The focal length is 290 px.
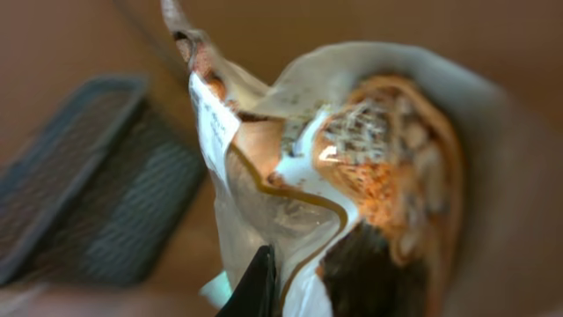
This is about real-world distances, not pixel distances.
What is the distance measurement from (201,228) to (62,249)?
0.256 metres

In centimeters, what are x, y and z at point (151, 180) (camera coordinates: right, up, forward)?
(-26.8, -5.0, 59.9)

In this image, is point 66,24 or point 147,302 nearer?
point 147,302

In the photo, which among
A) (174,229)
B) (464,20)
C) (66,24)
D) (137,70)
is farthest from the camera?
(137,70)

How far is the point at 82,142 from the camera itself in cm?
60.0

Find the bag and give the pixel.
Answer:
(353, 176)

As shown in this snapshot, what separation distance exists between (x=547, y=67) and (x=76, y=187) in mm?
716

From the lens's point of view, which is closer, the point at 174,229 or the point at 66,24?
the point at 174,229

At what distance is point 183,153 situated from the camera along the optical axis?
0.660 metres

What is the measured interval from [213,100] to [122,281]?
61.3 centimetres

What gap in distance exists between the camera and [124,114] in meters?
0.505

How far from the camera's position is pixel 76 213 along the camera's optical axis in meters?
0.480

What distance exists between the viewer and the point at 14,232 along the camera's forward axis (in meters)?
0.560

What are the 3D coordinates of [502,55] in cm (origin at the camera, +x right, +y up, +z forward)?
(30.4, 13.8, 38.4)

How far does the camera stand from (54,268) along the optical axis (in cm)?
47.4

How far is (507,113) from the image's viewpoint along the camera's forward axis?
1.500 feet

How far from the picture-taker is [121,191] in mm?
545

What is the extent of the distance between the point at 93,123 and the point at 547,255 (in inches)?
32.47
